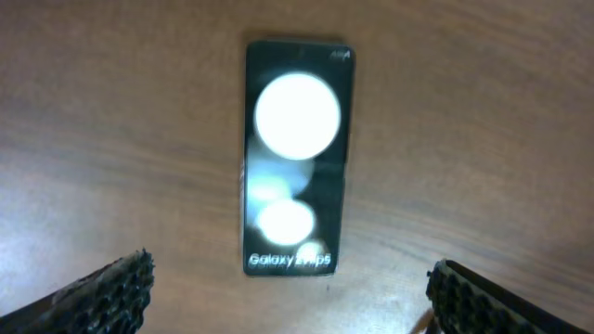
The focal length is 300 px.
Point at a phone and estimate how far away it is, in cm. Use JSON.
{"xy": [296, 159], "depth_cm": 21.2}
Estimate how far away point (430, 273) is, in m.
0.240
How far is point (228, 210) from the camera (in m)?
0.216
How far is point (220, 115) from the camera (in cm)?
20.3
